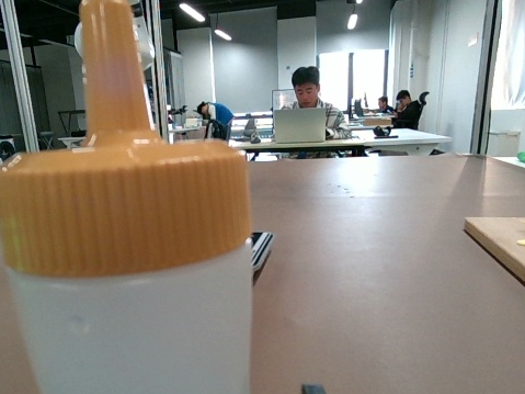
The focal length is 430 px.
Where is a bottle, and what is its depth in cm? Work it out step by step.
Location: (138, 308)
Edges: (2, 252), (246, 236)
Apparent size = sqrt((246 - 2)^2 + (252 - 236)^2) = 245 px
Real size: about 5.0 cm
Depth = focal length * real size / apparent size = 430 * 5.0 / 245 = 8.8 cm
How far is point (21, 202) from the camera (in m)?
0.078
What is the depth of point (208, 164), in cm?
8.2
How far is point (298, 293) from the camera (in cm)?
41.1
